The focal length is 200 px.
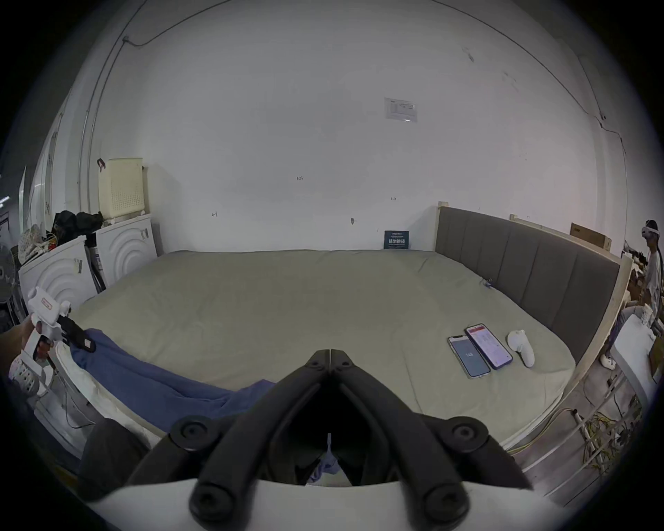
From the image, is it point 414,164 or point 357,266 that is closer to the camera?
point 357,266

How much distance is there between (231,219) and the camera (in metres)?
1.24

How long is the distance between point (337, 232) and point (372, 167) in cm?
48.8

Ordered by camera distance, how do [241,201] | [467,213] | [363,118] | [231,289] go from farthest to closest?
[241,201] > [363,118] > [467,213] > [231,289]

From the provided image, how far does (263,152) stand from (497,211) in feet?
6.07

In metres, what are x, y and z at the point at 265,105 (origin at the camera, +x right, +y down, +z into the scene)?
(-0.441, -1.060, 0.967)

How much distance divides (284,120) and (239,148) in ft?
1.16

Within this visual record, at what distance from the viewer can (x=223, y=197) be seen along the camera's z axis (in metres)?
1.18

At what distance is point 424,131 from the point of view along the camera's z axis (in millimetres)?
1038

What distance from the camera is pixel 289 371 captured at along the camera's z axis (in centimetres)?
37.5

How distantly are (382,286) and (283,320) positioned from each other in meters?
0.40

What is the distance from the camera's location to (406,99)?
3.132ft

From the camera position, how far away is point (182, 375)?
1.028 ft

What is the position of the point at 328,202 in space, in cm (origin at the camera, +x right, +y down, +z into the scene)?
(-2.4, -40.8, 121.4)

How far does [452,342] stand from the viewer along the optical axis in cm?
43.5

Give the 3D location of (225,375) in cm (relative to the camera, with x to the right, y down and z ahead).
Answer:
(-23.1, 23.8, 34.2)

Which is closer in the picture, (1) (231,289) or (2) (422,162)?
(1) (231,289)

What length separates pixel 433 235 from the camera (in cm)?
129.2

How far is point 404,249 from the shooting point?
1.32m

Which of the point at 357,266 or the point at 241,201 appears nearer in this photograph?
the point at 357,266

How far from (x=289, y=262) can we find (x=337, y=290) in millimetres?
409

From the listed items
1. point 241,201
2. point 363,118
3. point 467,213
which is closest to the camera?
point 467,213

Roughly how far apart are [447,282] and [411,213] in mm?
668
